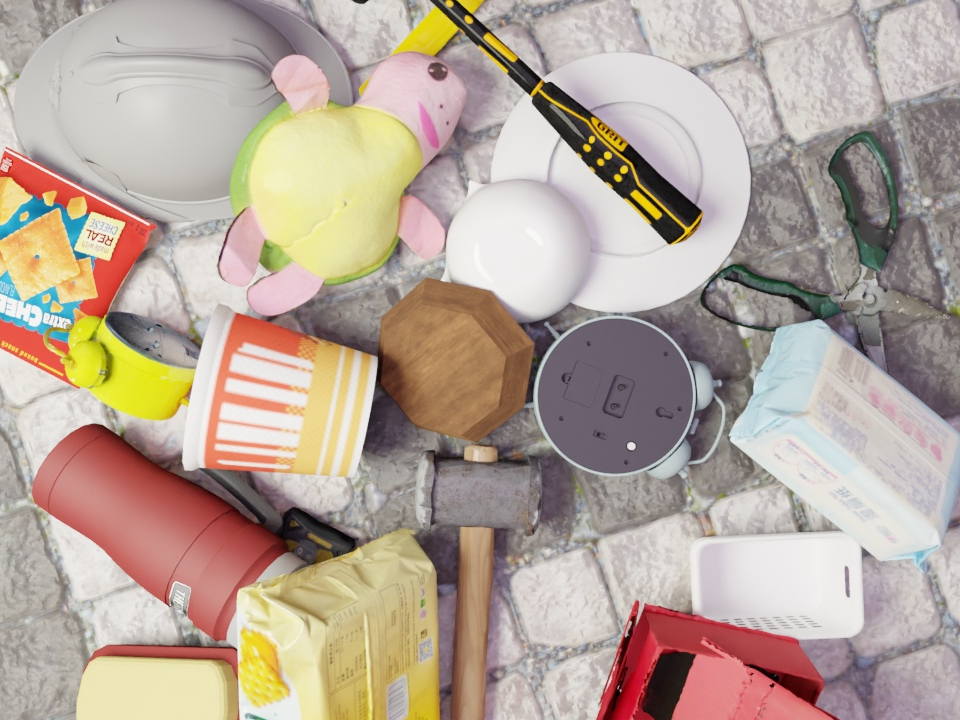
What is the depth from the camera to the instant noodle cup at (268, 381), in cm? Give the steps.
Edge pixels: (190, 391), (375, 391)
Actual size parallel to the image plane ~ 13.8 cm
Apparent size = 375 - 190 = 185 px
Focal length ~ 920 px
Depth = focal length * actual size / apparent size = 920 * 13.8 / 185 = 68.6 cm
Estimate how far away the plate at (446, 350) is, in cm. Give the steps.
Edge pixels: (455, 284), (455, 438)
Actual size parallel to the image plane ~ 11.8 cm
Apparent size = 438 - 284 = 154 px
Depth = focal length * actual size / apparent size = 920 * 11.8 / 154 = 70.5 cm
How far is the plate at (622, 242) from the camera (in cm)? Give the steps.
Edge pixels: (620, 52), (620, 313)
Actual size parallel to the image plane ~ 20.8 cm
Apparent size = 313 - 52 = 261 px
Depth = focal length * actual size / apparent size = 920 * 20.8 / 261 = 73.3 cm
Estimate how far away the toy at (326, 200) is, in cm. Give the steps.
Edge pixels: (290, 55), (290, 311)
Actual size parallel to the image plane ~ 18.9 cm
Apparent size = 311 - 55 = 256 px
Depth = focal length * actual size / apparent size = 920 * 18.9 / 256 = 67.9 cm
